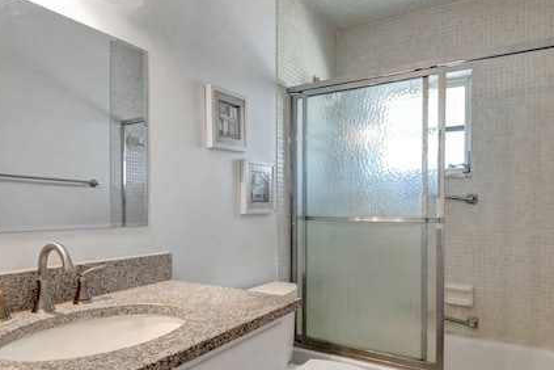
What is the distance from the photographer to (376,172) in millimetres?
2059

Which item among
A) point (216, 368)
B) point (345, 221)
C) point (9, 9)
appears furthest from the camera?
point (345, 221)

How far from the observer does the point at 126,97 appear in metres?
1.40

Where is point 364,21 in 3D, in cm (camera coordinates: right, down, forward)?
(65, -119, 295)

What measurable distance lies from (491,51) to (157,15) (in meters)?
1.47

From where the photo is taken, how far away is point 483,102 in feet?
8.20

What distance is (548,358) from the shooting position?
2.17 meters

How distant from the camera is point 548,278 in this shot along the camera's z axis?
227 cm

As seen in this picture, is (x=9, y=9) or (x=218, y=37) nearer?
(x=9, y=9)

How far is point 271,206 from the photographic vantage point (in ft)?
7.00

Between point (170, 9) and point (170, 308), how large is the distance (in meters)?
1.17

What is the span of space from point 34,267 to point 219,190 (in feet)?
2.77

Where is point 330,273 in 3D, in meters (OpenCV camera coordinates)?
(0.31, 0.51, 2.19)

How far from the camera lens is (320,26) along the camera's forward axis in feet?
9.44

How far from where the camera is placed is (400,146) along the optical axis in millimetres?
1979

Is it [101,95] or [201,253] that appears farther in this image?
[201,253]

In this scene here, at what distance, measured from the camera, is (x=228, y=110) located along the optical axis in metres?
1.84

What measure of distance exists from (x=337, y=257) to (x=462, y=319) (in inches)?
40.8

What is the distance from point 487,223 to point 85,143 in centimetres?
232

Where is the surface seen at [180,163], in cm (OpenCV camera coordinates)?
(-39, -8, 159)

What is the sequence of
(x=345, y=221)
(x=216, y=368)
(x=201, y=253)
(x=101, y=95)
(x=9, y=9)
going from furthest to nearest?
(x=345, y=221) → (x=201, y=253) → (x=101, y=95) → (x=9, y=9) → (x=216, y=368)

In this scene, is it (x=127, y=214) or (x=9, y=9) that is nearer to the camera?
(x=9, y=9)

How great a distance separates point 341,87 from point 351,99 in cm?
9
